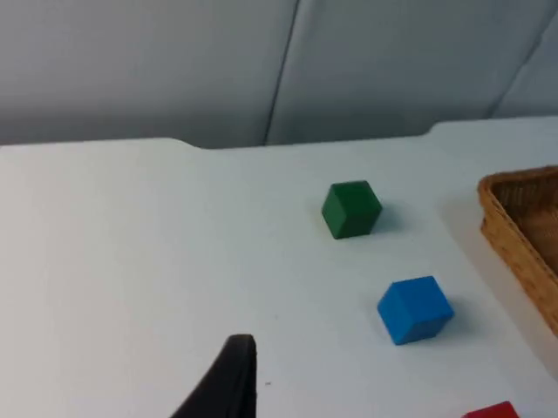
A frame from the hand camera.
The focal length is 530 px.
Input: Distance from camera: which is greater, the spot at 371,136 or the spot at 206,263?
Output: spot at 371,136
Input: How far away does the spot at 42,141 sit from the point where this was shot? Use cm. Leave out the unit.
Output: 72.9
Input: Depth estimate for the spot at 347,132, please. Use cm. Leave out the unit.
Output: 87.3
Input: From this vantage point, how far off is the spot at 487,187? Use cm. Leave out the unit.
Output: 67.1
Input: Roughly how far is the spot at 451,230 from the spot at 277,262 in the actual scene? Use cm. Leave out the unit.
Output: 24.5
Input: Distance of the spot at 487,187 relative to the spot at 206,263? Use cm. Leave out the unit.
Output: 36.1
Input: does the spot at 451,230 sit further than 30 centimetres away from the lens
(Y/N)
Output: Y
